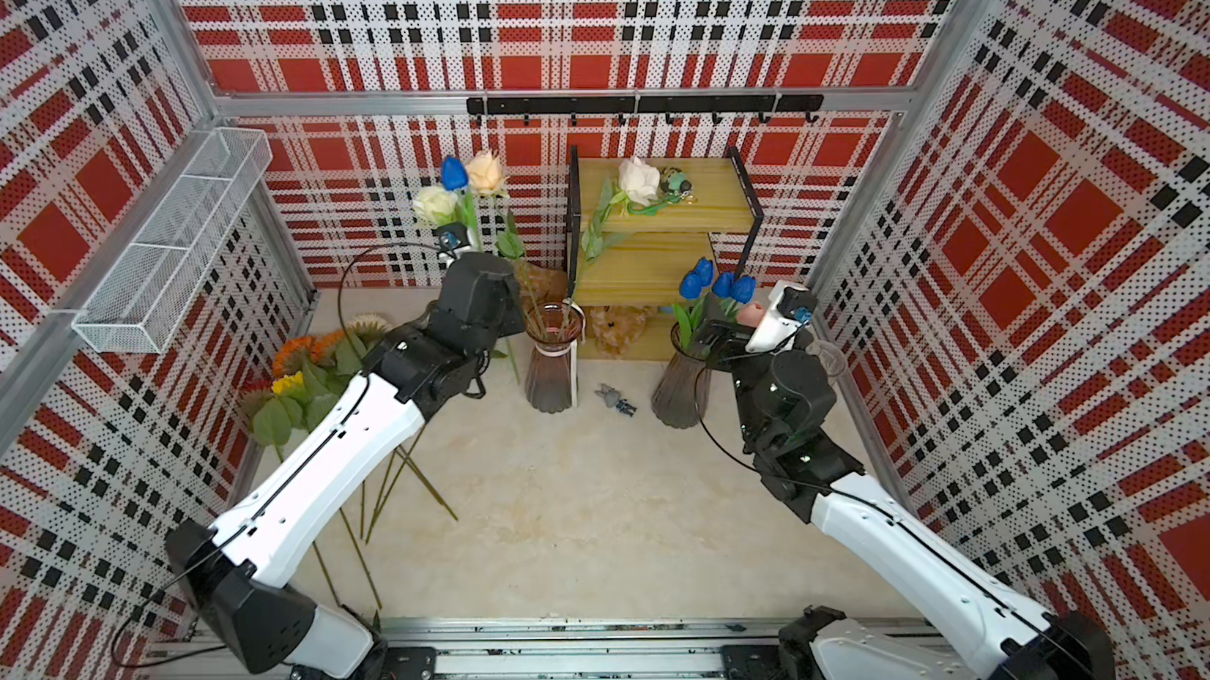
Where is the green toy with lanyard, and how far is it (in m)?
(674, 187), 0.895 m
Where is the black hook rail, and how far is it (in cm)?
(765, 105), 90.8 cm
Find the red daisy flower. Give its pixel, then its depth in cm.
(252, 394), 100.8 cm
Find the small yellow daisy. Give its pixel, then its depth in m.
(275, 388), 1.008 m
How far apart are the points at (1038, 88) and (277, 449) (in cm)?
129.1
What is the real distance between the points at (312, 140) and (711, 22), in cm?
71.4
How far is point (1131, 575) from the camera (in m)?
0.609
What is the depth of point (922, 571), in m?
0.461
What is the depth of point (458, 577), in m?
0.842
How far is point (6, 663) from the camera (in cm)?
57.2
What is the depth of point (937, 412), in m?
0.903
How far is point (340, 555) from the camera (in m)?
0.863
